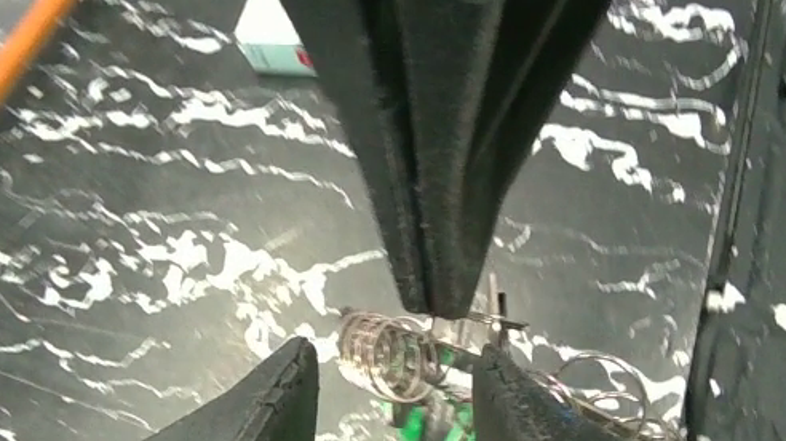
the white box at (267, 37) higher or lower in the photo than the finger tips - higher
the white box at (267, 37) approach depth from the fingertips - 295 millimetres
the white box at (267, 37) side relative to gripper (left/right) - left
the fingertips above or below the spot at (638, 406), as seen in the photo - above
